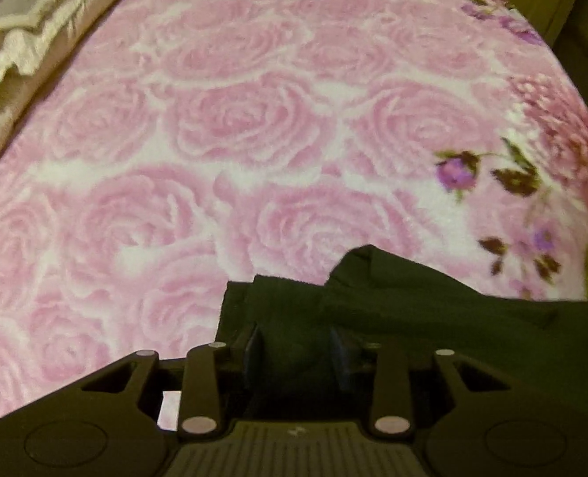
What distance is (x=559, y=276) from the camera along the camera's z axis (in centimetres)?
18.9

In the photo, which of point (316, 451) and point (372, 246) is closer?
point (316, 451)

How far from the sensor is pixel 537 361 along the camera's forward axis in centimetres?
13.4

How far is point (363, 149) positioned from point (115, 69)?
0.284m

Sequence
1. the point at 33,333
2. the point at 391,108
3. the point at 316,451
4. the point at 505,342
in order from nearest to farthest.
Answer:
the point at 316,451 → the point at 505,342 → the point at 33,333 → the point at 391,108

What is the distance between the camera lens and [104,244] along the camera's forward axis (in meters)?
0.203

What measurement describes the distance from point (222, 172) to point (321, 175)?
69 mm

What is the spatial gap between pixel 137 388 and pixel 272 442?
40mm

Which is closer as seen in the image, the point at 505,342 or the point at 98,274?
the point at 505,342

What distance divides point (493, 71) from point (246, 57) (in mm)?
272

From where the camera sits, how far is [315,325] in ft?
0.552

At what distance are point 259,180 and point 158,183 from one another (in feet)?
0.244

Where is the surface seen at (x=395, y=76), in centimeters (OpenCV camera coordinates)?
(9.4, -15.4, 27.5)

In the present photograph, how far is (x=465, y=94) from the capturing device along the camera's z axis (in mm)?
270

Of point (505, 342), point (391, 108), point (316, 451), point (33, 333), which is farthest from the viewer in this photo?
point (391, 108)

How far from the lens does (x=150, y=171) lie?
22.8 centimetres

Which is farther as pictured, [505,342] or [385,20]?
[385,20]

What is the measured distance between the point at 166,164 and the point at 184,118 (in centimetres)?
4.8

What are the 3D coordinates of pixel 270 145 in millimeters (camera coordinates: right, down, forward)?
(-18, -69, 236)

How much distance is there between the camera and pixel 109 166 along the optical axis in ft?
0.760

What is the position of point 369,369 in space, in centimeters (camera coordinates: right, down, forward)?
(2.3, 4.1, 9.5)

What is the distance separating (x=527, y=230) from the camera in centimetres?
20.6

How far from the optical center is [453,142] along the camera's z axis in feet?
0.788
